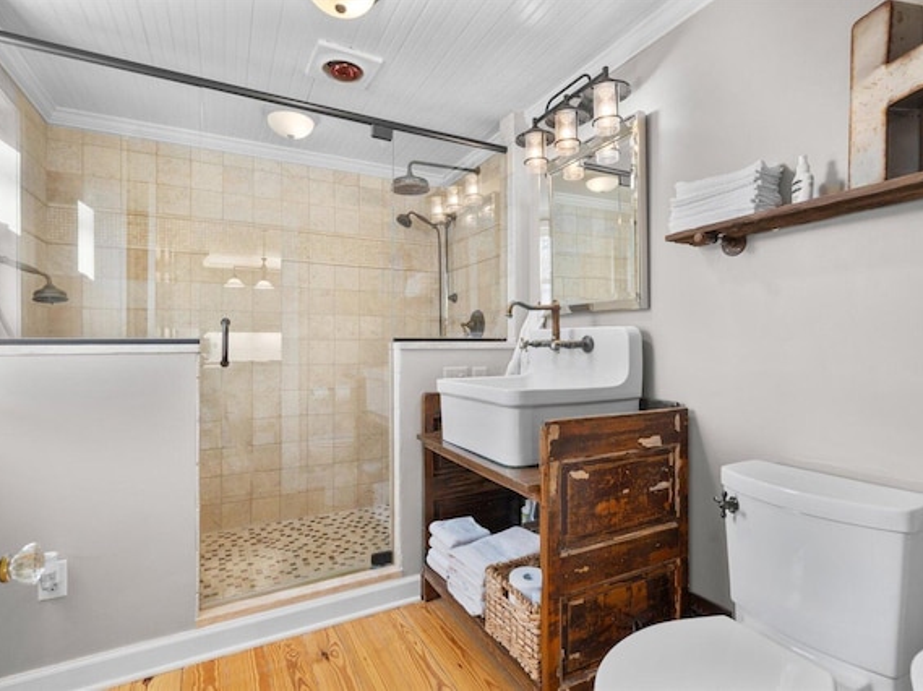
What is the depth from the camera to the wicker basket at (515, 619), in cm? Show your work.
Edges: (535, 554), (535, 684)
Physical size across the view ≈ 39.6 cm
Size in pixels = 684 - 554 = 130 px
Focal length ≈ 500 px
Depth = focal length * physical size / size in pixels = 500 * 39.6 / 130 = 152.3 cm
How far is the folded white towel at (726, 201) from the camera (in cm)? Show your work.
Edges: (670, 206), (780, 195)
Physical size across the view ≈ 31.0 cm
Size in pixels = sqrt((780 - 670)^2 + (206 - 195)^2) = 111 px
Depth = focal length * physical size / size in pixels = 500 * 31.0 / 111 = 139.6 cm
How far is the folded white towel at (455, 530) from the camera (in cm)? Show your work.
Edges: (428, 542), (490, 532)
Physical size across the view ≈ 24.6 cm
Size in pixels = sqrt((490 - 428)^2 + (542 - 532)^2) = 63 px
Depth = focal length * physical size / size in pixels = 500 * 24.6 / 63 = 195.2 cm
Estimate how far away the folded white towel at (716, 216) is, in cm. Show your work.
Edges: (669, 221), (778, 205)
Physical size across the view ≈ 32.0 cm
Size in pixels = sqrt((778 - 669)^2 + (221 - 205)^2) = 110 px
Depth = focal length * physical size / size in pixels = 500 * 32.0 / 110 = 145.5 cm
